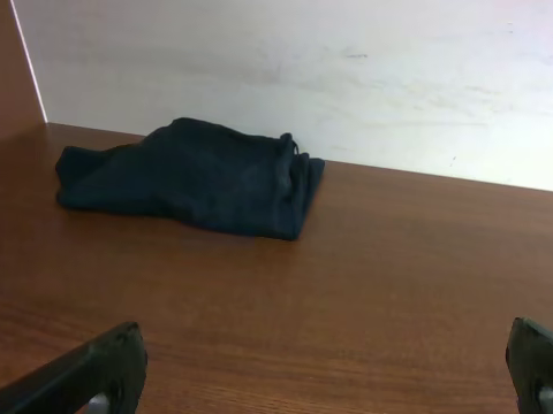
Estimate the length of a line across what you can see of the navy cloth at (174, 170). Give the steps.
Physical span ≈ 34.4 cm
Endpoints: (63, 153), (314, 192)
Span in the image = √((314 - 63)² + (192 - 153)²) = 254 px
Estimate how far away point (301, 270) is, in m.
0.38
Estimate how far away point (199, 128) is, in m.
0.57
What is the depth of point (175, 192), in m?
0.43
